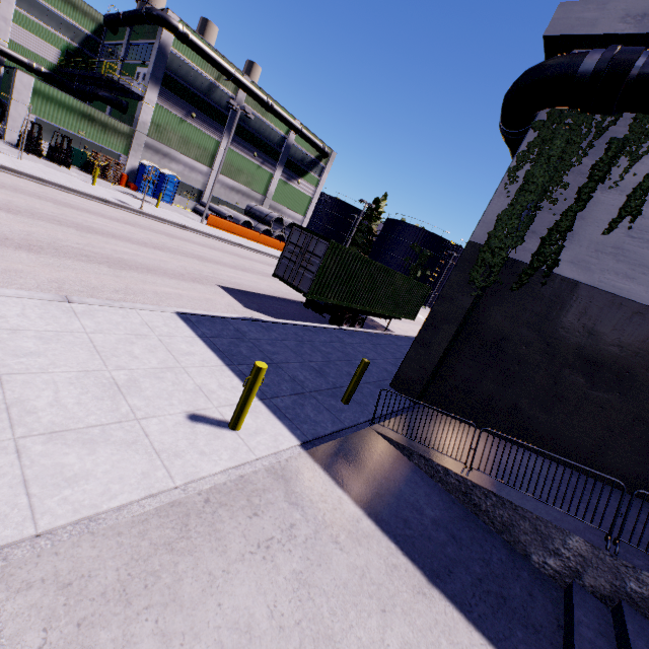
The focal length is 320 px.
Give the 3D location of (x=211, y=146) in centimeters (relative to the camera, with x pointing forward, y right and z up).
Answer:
(3497, -1218, 1918)

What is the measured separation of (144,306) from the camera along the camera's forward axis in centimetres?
789

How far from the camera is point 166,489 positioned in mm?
3729

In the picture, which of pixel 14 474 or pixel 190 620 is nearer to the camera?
pixel 190 620

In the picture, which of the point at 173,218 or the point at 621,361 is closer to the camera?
the point at 621,361

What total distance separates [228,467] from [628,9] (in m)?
12.1

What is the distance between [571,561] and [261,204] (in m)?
44.1

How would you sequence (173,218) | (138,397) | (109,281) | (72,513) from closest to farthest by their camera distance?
(72,513), (138,397), (109,281), (173,218)

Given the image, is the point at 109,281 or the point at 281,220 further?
the point at 281,220

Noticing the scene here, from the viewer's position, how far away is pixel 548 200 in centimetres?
808

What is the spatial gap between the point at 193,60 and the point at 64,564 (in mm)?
39662

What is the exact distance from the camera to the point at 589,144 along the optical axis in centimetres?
804

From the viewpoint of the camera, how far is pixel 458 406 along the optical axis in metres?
9.52

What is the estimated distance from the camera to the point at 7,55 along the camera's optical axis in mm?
31828

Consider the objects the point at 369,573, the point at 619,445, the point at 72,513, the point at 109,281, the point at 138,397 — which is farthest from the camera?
the point at 109,281

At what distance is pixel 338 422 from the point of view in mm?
6824

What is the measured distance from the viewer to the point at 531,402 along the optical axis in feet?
27.7

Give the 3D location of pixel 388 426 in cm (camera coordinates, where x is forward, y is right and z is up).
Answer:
(765, 152, -240)

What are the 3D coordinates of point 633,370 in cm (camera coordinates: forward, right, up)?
(736, 700, -105)

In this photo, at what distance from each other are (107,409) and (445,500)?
228 inches

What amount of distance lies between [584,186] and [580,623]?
880cm

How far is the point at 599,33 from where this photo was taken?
7332 mm

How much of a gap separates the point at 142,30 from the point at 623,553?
45953 millimetres
